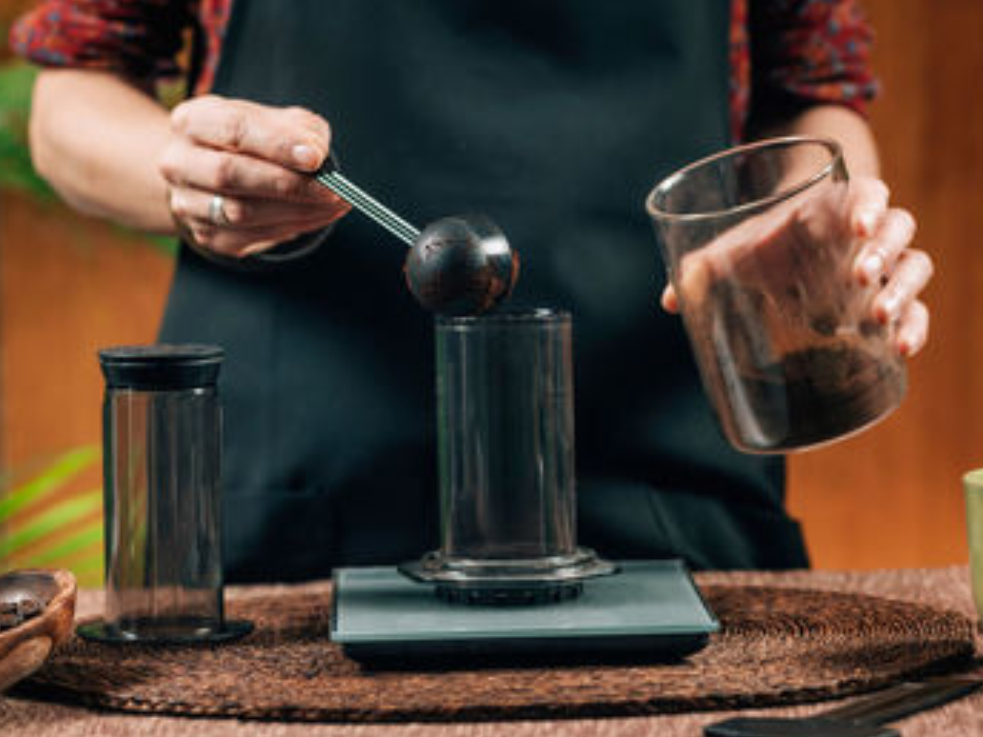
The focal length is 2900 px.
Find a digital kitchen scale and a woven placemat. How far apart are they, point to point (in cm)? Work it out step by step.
Digital kitchen scale: pixel (521, 629), depth ≈ 130.8 cm
Woven placemat: pixel (341, 689), depth ≈ 126.9 cm
Gap in the image plane ≈ 8.3 cm
Depth gap = 130.8 − 126.9 = 3.9 cm
Total distance = √(gap in the image plane² + depth gap²) = √(8.3² + 3.9²) = 9.2 cm
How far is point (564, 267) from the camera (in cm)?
171.4
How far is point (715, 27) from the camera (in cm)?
177.5
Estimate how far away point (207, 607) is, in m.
1.406
